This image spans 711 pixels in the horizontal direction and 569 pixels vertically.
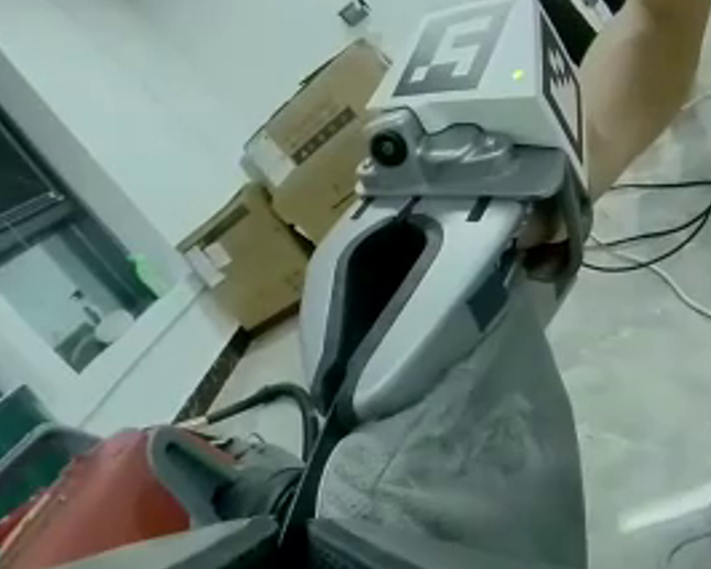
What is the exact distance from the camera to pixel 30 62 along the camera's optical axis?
4.474ft

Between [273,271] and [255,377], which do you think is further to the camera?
[273,271]

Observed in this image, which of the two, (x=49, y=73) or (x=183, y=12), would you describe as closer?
(x=49, y=73)

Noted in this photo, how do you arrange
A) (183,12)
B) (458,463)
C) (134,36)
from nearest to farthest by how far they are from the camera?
(458,463)
(134,36)
(183,12)

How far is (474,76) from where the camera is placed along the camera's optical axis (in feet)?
0.551

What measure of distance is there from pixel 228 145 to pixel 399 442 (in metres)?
2.508

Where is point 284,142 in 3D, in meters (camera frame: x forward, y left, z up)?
(1.282, 0.219, 0.464)

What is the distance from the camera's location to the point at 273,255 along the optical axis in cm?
147.7

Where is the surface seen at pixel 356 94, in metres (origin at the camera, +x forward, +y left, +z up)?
(1.178, -0.015, 0.566)

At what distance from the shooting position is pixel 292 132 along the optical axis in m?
1.261

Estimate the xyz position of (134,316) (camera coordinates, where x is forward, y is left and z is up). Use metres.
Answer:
(1.580, 0.945, -0.127)

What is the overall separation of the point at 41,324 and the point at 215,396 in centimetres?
74.0

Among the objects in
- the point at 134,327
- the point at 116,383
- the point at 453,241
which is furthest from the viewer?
the point at 134,327

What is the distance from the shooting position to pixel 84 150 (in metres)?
1.446

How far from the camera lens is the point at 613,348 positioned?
1.906ft

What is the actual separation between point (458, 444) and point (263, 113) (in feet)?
9.390

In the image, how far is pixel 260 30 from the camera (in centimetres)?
241.2

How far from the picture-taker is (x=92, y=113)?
5.096 feet

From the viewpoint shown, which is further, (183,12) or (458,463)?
(183,12)

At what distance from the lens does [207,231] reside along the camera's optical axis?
4.787 feet

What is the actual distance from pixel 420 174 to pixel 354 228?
0.041m

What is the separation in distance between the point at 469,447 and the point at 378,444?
0.036 meters

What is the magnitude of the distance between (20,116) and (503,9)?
2058mm
